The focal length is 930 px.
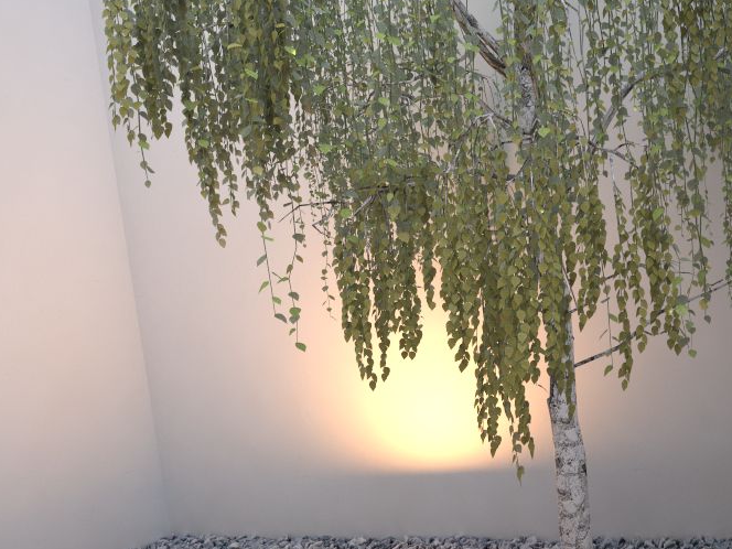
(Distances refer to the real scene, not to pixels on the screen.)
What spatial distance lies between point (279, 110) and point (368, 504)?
2122 mm

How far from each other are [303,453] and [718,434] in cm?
190

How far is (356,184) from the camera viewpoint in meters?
2.42

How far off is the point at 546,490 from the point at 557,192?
6.59 feet

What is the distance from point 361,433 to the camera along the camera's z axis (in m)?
4.13

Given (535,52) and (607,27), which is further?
(607,27)

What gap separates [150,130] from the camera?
15.3 feet

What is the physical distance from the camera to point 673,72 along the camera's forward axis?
6.65 ft

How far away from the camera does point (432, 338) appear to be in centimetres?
389

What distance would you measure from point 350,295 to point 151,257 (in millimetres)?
2565

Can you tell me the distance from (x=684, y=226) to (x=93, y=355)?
8.85 feet

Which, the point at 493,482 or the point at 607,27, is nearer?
the point at 607,27

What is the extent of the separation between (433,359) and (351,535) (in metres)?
0.92

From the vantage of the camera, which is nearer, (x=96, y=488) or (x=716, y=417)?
(x=716, y=417)

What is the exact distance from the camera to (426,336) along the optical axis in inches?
154

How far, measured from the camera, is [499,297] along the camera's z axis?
206 centimetres

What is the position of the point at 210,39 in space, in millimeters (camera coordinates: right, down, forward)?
(-399, -608, 2720)

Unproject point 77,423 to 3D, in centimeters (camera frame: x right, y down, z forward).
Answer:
(-120, 66, 447)

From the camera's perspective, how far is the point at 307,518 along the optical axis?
4.32 meters

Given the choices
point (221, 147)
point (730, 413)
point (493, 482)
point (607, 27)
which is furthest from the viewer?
point (493, 482)

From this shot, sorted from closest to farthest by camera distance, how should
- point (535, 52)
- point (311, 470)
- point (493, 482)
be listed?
point (535, 52) < point (493, 482) < point (311, 470)

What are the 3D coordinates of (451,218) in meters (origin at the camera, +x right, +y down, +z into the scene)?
(0.18, -0.12, 2.09)

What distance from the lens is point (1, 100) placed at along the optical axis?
439 cm
